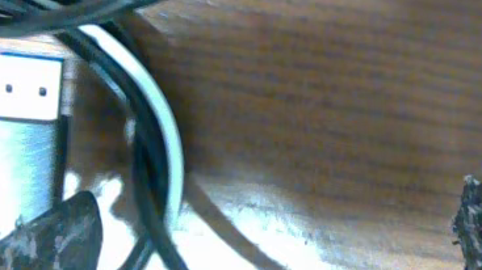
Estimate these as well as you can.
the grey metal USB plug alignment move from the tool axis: 60 millimetres to the left; 18 millimetres up
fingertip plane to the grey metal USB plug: 18 millimetres
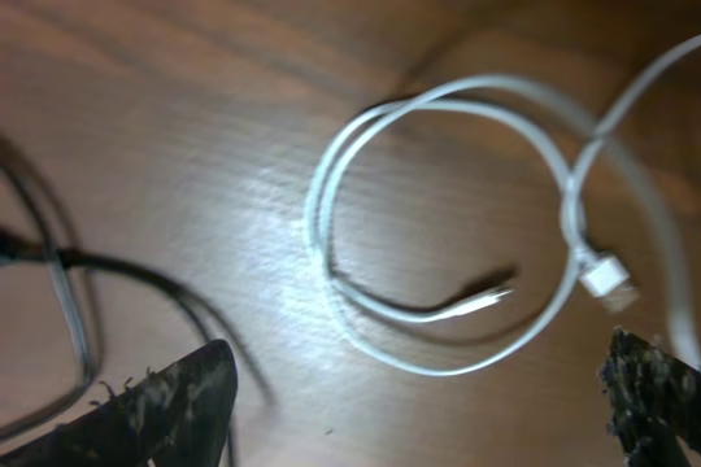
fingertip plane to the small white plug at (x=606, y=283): 79 millimetres
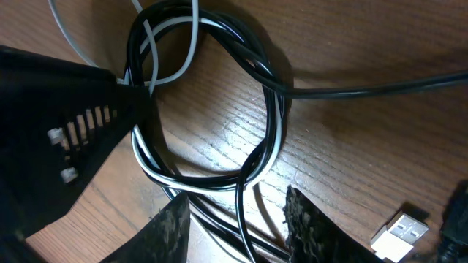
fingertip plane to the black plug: 9 millimetres
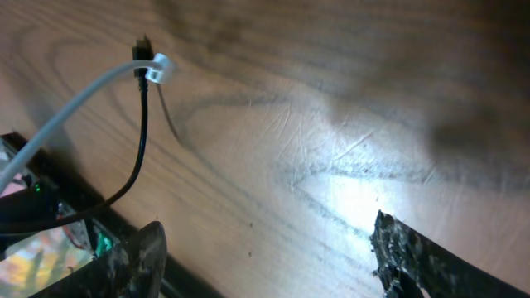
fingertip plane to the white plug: 128 millimetres
